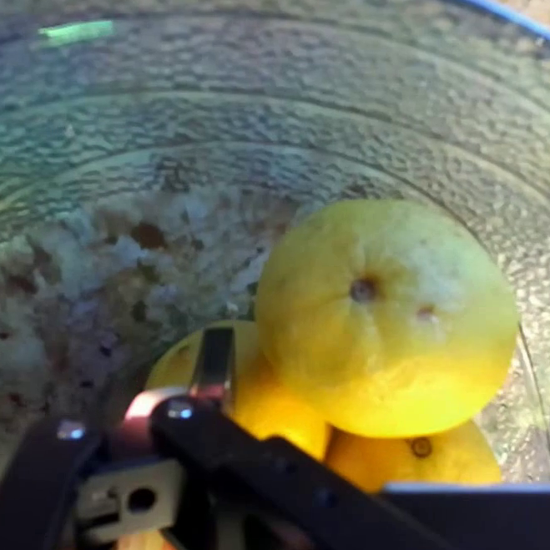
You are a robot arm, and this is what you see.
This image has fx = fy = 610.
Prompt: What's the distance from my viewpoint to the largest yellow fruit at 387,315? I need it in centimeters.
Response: 13.1 centimeters

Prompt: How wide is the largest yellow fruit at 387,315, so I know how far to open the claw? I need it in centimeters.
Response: 6.2 centimeters

